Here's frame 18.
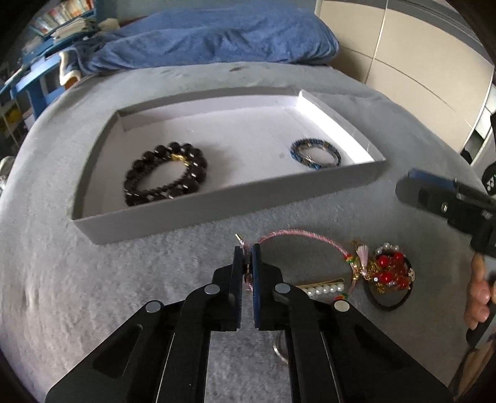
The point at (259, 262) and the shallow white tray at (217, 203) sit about 5 centimetres from each other.
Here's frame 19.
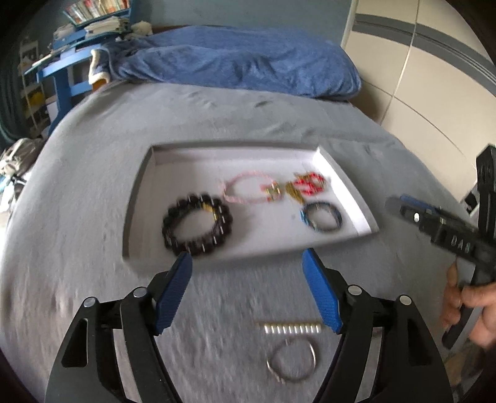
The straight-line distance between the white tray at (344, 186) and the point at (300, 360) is 25 centimetres.
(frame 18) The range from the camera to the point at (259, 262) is 10 centimetres.
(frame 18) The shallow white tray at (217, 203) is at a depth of 12 centimetres.
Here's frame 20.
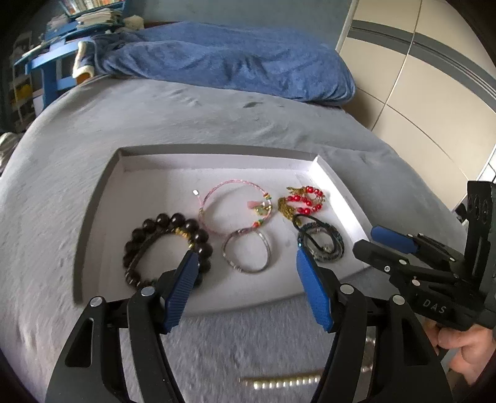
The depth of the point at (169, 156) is 22 centimetres.
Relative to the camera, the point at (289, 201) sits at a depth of 24 centimetres.
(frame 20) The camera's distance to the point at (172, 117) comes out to 35 centimetres.
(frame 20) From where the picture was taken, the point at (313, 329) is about 14 centimetres away.
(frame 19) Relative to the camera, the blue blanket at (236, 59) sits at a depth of 68 centimetres.
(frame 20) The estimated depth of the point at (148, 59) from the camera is 54 centimetres.
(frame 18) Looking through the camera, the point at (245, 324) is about 10 centimetres away.
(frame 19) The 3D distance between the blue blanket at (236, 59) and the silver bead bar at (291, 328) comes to 94 centimetres.
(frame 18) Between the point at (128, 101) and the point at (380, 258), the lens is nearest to the point at (380, 258).
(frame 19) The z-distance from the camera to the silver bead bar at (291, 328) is 15 centimetres.
